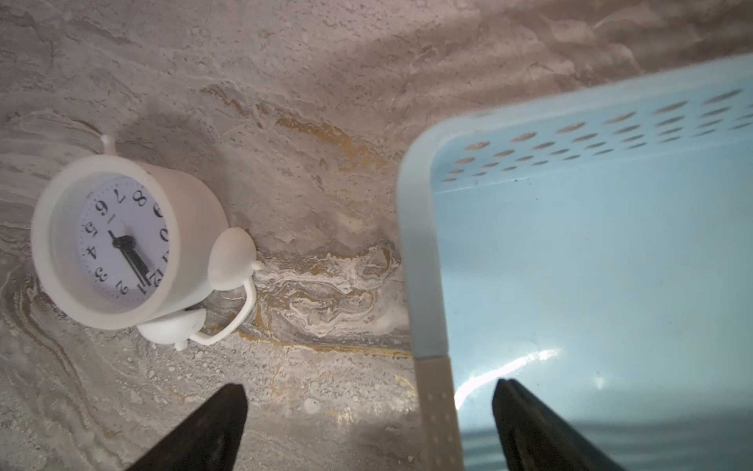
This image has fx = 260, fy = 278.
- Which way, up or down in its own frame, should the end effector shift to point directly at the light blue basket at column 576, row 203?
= up
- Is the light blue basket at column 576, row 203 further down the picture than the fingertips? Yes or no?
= No
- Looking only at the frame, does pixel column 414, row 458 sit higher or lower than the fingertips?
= Lower
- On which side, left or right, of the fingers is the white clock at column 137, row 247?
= left
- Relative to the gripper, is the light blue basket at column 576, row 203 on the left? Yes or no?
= No
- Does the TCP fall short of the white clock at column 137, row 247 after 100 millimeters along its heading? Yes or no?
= No
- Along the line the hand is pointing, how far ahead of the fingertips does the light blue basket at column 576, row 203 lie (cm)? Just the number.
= 7.9
